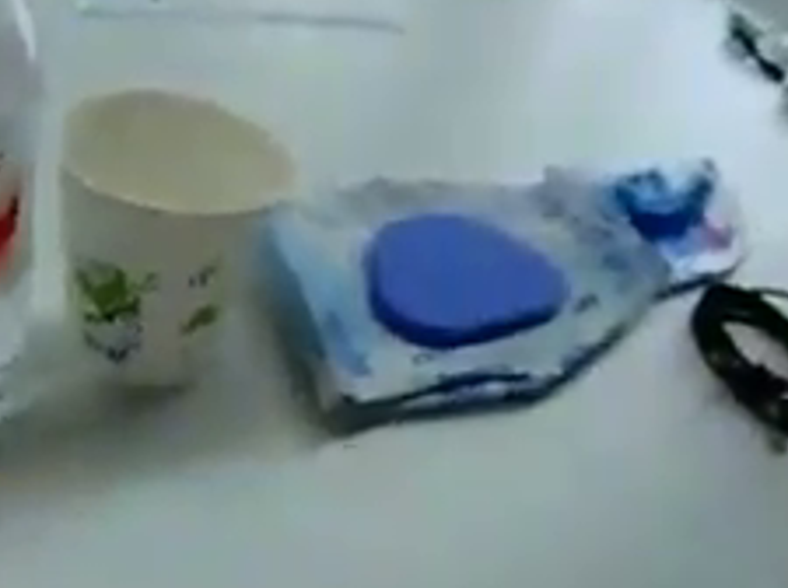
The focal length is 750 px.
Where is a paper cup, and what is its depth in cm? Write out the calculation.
Position in the image: (173, 180)
Endpoints: (178, 96), (178, 383)
Apparent size = 383 - 96 = 287 px
Physical size ≈ 9.4 cm
Distance = focal length × physical size / apparent size = 750 × 9.4 / 287 = 24.6 cm
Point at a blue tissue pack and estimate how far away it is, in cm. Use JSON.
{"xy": [422, 295], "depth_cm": 30.3}
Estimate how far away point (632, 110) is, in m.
0.657
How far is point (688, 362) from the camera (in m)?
0.343
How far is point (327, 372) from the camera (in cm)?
25.3
